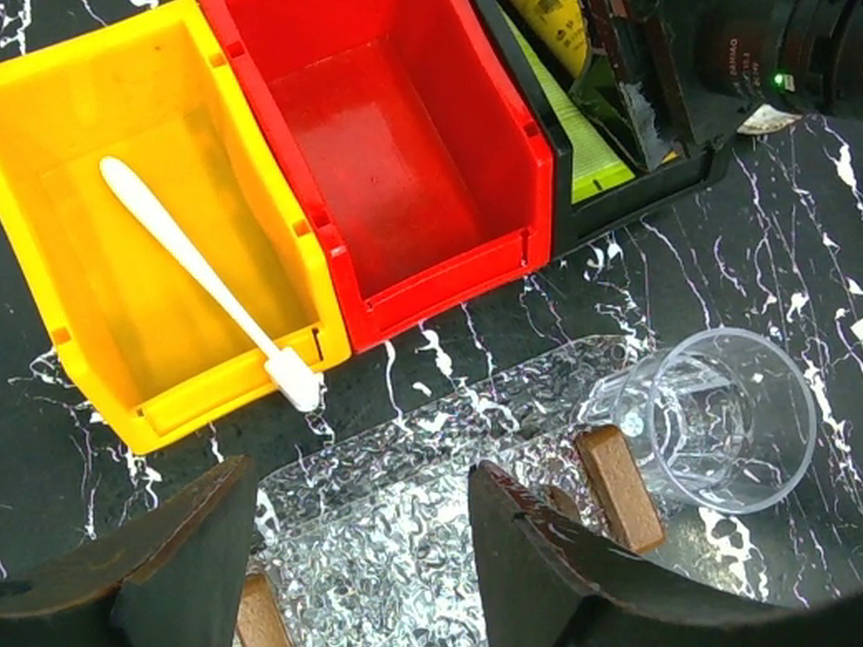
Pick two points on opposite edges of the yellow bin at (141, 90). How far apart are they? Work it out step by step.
Real span ≈ 11.8 cm
Opposite edges: (27, 277), (276, 164)
Span in pixels = sqrt((276 - 27)^2 + (277 - 164)^2) = 273 px
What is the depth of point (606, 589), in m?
0.076
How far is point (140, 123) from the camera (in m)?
0.352
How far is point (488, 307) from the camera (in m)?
0.379
